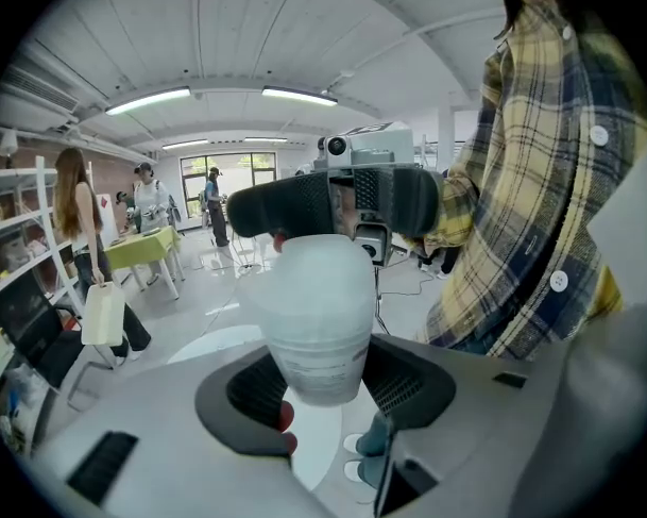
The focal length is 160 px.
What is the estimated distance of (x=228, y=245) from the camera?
128.03 inches

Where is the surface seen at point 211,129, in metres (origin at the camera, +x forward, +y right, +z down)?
(2.766, -2.686, -3.132)

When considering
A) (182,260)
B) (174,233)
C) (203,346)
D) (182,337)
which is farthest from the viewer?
(182,260)

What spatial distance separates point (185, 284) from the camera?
5.955 feet

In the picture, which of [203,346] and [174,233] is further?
[174,233]

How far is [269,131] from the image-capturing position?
3.539 meters

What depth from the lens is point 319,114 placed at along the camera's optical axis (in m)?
3.132

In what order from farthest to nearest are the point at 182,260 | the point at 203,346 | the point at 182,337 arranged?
the point at 182,260, the point at 182,337, the point at 203,346

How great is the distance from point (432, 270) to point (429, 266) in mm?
138

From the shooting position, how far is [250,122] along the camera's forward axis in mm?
3168

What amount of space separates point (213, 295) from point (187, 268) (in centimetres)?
113.1

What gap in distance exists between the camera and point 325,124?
150.76 inches

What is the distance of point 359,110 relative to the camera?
2.597 meters

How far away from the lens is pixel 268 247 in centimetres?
317.2

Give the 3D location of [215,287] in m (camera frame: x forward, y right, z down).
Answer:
(1.821, -1.390, 0.371)

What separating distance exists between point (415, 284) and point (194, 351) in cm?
221.2

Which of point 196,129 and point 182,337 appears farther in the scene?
point 196,129

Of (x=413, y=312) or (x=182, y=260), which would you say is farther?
(x=182, y=260)

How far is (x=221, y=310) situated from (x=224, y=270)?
3.189 feet

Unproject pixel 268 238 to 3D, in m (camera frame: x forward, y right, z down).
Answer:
(3.697, -1.315, -0.482)

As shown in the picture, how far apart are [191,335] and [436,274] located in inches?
121.37

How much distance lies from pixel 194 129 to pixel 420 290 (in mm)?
5525

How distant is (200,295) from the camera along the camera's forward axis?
5.439 feet
